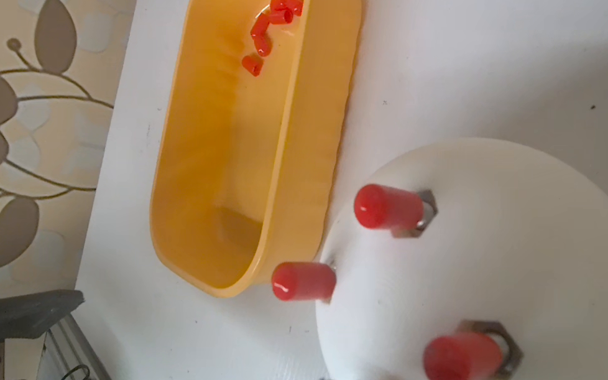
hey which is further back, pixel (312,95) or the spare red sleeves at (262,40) Between pixel (312,95) and the spare red sleeves at (262,40), the one lying at greater depth is the spare red sleeves at (262,40).
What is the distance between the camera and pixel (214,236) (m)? Looking through the camera, pixel (214,236) is about 0.393 m away.
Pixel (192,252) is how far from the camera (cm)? The distance between the lens and pixel (192,252) is 35.8 cm.
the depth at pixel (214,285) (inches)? From the viewpoint of this photo, pixel (214,285) is 11.5 in away.
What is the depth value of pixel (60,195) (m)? The camera is separated from pixel (60,195) by 0.700 m.
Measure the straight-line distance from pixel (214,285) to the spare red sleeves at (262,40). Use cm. Pixel (214,285) and the spare red sleeves at (262,40) sit about 21.2 cm from each other.
